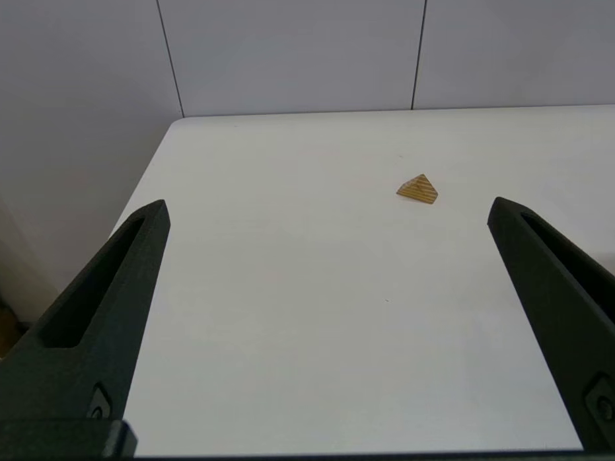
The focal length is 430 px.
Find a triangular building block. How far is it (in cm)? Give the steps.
Location: (418, 189)
Edges: (404, 183), (437, 192)
Size in the image = √((437 - 404)² + (192 - 183)²) = 34 px
Actual size ≈ 4.4 cm
Distance = focal length · actual size / size in the image = 430 · 4.4 / 34 = 55.6 cm
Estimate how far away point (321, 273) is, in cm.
44.4
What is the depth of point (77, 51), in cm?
65.6
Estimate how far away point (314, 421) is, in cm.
32.5
